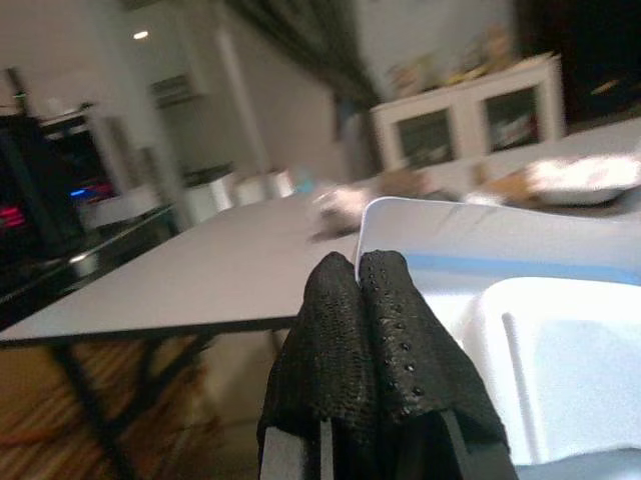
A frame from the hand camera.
### How far is the surface at [604, 267] located from the surface at [479, 213]? I need it in centimeters. Tell me briefly.
The segment joining the surface at [604, 267] and the surface at [479, 213] has a length of 7.1cm.

### How far from the camera would you say the surface at [381, 268] is? I need it in centimeters. Tell me briefly.
The distance from the camera to the surface at [381, 268] is 8.5cm.

### Please tell me the depth of the surface at [39, 288] as seen from the camera. I need it in centimeters. Tell me briefly.
The distance between the lens and the surface at [39, 288] is 95.1cm.

